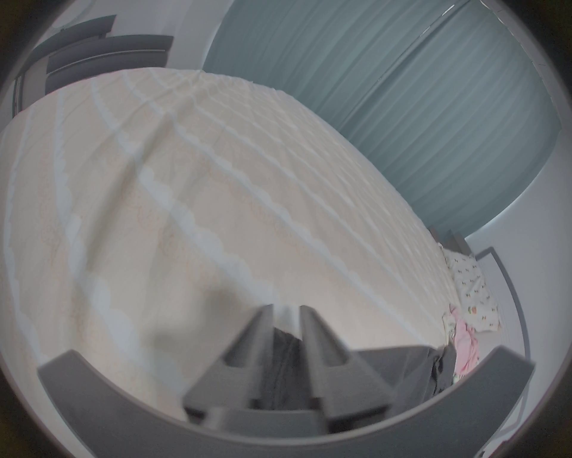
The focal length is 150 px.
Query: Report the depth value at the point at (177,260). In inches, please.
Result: 3.4 in
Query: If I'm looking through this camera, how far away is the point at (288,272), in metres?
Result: 0.126 m
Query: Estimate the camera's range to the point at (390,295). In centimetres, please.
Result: 18.8 cm
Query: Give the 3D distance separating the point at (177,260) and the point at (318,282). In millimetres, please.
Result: 115 mm
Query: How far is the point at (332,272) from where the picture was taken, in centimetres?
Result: 15.2 cm
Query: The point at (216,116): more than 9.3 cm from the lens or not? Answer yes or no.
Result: yes
